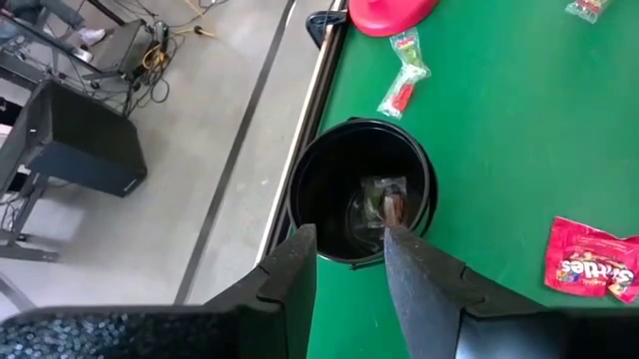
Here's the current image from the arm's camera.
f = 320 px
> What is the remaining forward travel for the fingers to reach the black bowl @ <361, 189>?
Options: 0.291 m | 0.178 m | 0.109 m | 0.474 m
0.291 m
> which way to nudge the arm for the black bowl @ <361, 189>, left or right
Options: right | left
right
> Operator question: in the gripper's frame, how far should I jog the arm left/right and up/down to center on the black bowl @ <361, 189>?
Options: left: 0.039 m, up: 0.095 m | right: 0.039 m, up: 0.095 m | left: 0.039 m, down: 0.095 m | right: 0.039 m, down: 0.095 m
right: 0.039 m, down: 0.095 m
